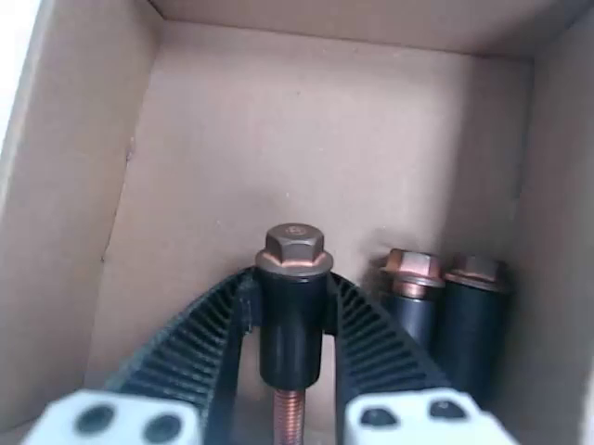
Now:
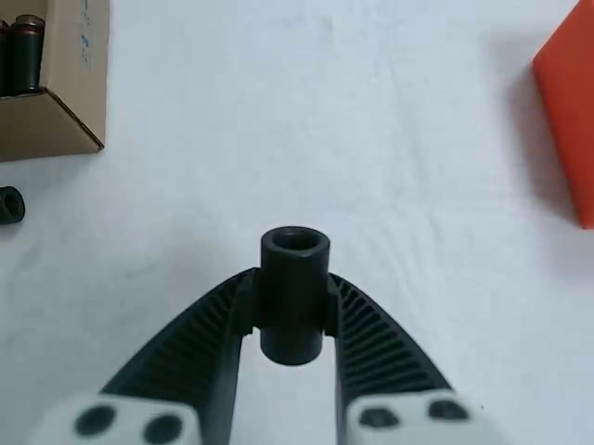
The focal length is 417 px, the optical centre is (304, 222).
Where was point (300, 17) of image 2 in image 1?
out of view
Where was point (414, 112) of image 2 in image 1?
out of view
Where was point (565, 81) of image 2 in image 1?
out of view
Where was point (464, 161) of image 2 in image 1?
out of view
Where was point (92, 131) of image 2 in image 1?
out of view
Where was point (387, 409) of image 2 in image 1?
on the gripper
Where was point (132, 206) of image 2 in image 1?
out of view
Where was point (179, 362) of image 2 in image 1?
on the gripper
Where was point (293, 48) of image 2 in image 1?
out of view
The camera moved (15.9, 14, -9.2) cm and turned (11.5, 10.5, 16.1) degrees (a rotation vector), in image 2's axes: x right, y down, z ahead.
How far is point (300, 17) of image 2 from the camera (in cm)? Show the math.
In image 1: out of view, so can't triangulate
Depth: about 24.1 cm
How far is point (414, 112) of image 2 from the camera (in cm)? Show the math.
In image 1: out of view, so can't triangulate
Depth: about 22.2 cm
